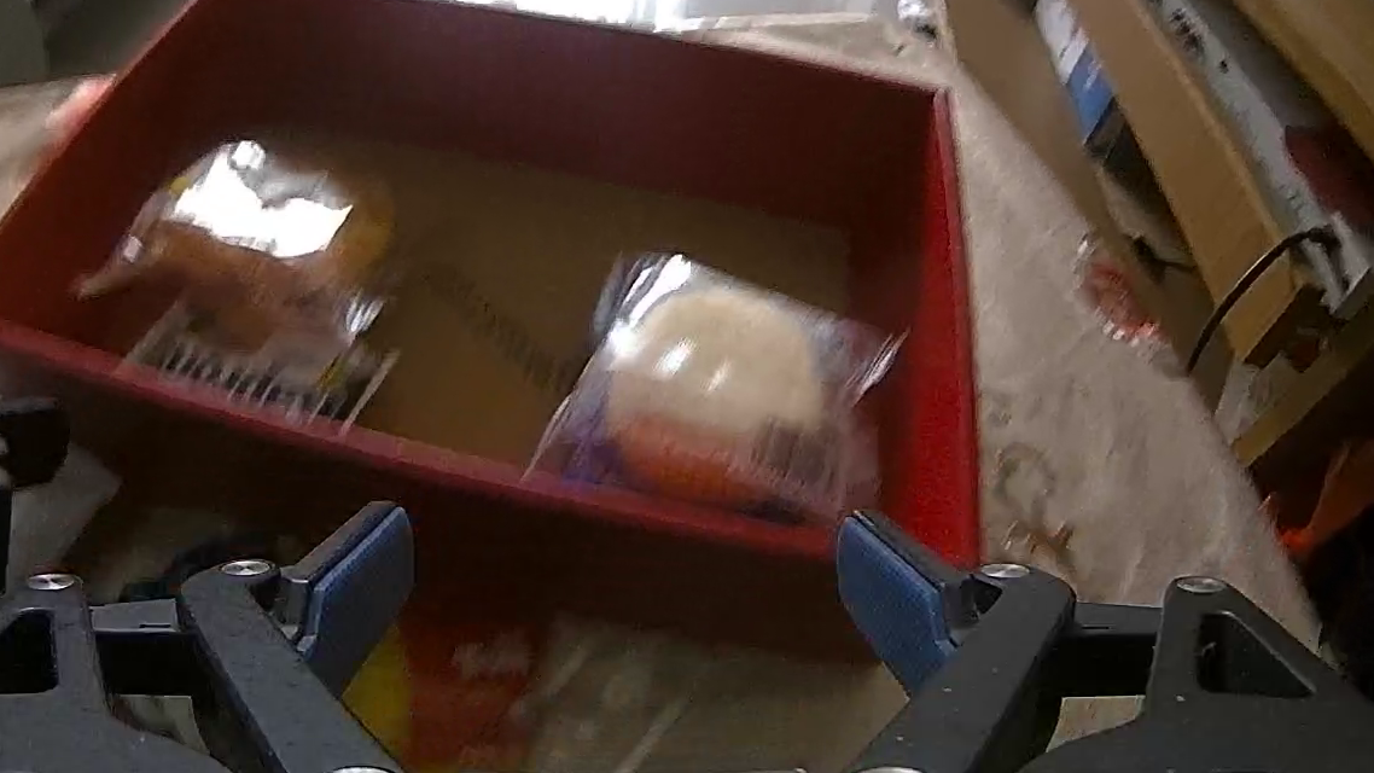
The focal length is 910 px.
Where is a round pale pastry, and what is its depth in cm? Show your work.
Position in the image: (716, 365)
Endpoints: (607, 386), (824, 403)
Apparent size = sqrt((824 - 607)^2 + (403 - 386)^2) = 218 px
Real size ≈ 5.5 cm
Depth = focal length * real size / apparent size = 910 * 5.5 / 218 = 23.0 cm
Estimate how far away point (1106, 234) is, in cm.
61.2
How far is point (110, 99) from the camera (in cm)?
25.8
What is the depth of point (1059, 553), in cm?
26.4
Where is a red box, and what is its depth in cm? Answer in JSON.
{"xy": [803, 141], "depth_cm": 31.8}
